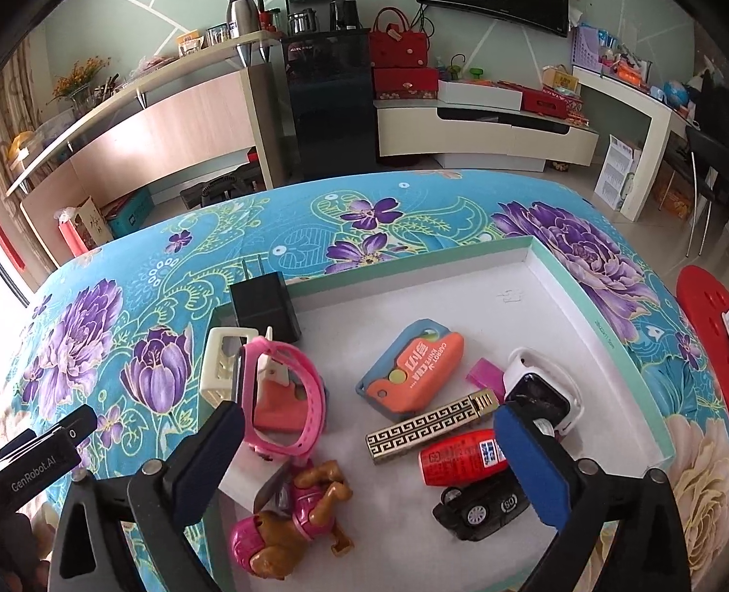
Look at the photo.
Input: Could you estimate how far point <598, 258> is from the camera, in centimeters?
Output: I'd say 25.8 cm.
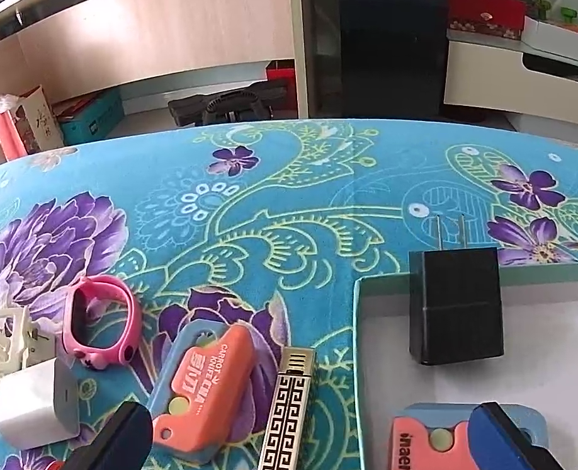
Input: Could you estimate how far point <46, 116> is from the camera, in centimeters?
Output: I'd say 120.5 cm.
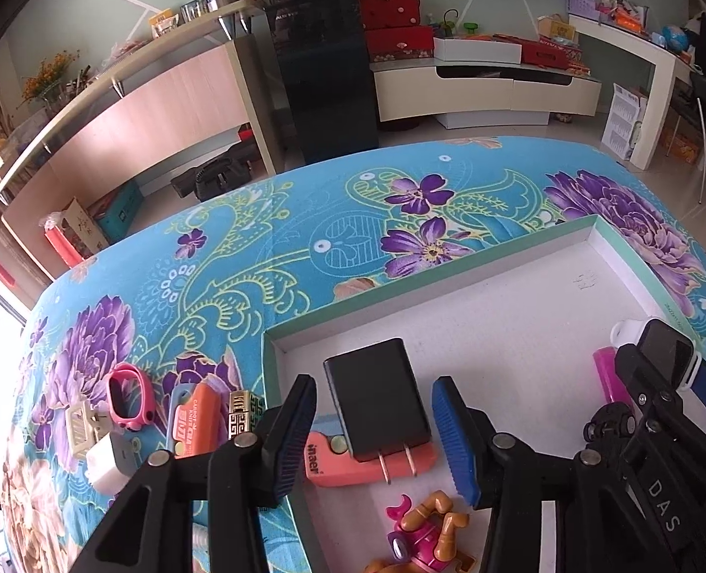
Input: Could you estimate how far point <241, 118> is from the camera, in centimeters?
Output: I'd say 113.7 cm.
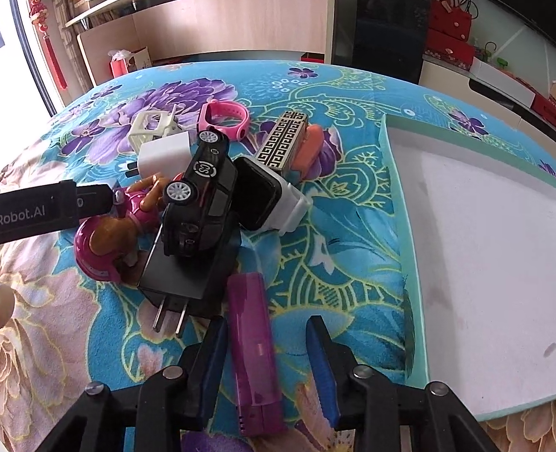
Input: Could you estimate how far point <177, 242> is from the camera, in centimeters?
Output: I'd say 10.3 cm.
